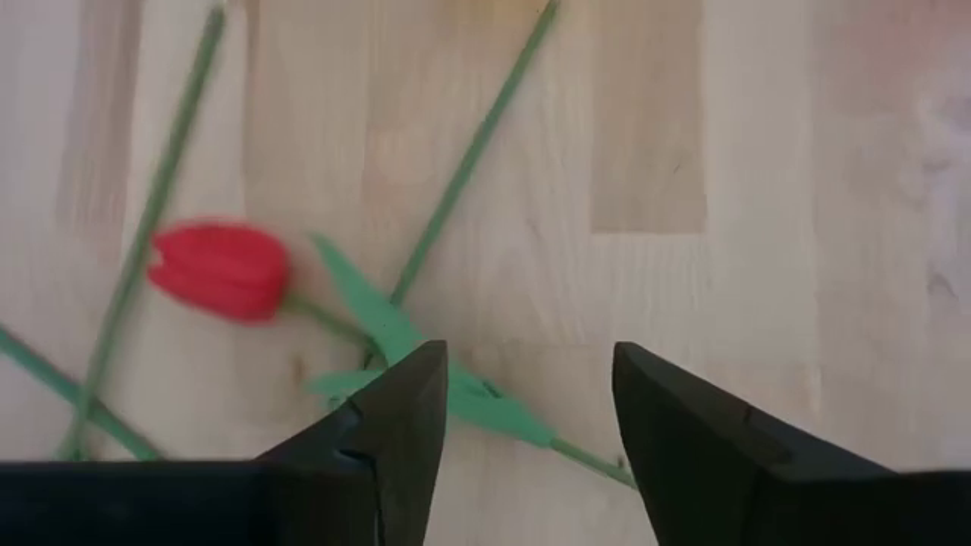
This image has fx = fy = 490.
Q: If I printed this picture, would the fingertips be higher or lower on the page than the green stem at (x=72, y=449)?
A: The fingertips are higher in the picture.
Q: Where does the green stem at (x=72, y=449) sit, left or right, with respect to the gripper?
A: left
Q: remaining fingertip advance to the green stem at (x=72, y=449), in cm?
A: 5.3 cm more.
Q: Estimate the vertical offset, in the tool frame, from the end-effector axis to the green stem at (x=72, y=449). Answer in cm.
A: The gripper should go 7.0 cm down.
